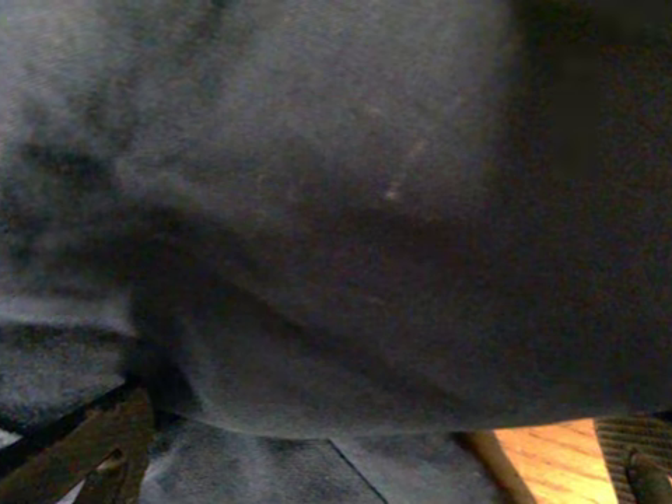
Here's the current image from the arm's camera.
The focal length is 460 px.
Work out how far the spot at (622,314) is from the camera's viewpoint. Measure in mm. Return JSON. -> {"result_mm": 84}
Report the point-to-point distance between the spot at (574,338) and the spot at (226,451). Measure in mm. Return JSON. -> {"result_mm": 80}
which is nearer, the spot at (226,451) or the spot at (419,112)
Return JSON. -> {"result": "spot at (419,112)"}
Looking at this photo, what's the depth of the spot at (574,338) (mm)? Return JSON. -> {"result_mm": 87}
